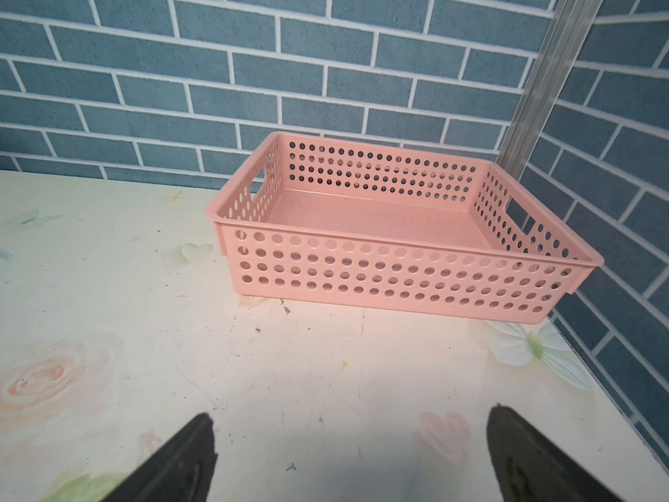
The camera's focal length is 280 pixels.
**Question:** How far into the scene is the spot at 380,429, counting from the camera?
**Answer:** 0.193 meters

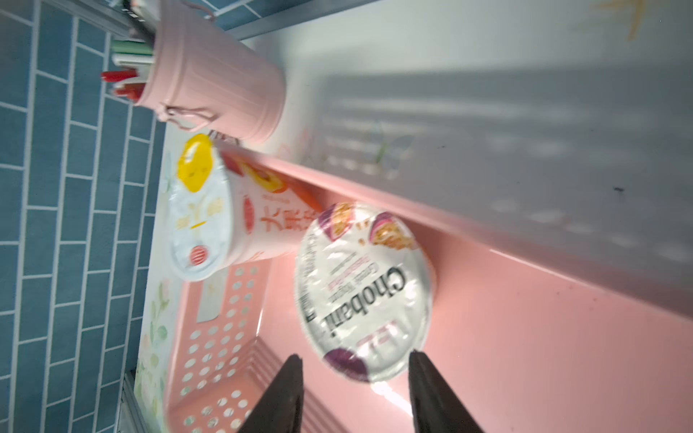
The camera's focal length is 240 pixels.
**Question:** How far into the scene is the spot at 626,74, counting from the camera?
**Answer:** 0.122 meters

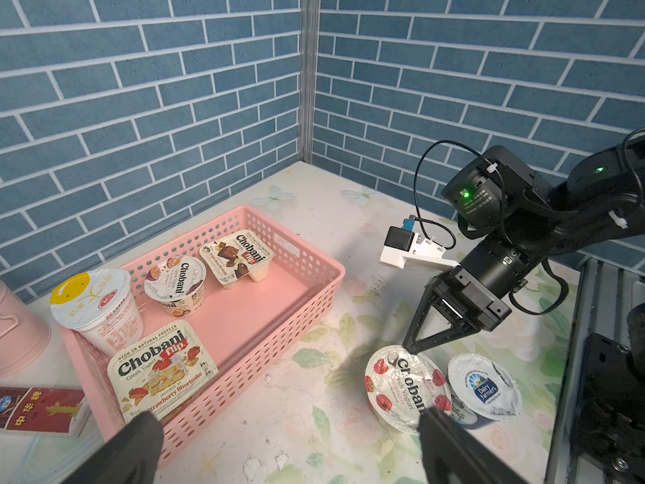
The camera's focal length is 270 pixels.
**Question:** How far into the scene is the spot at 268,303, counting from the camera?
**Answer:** 0.446 meters

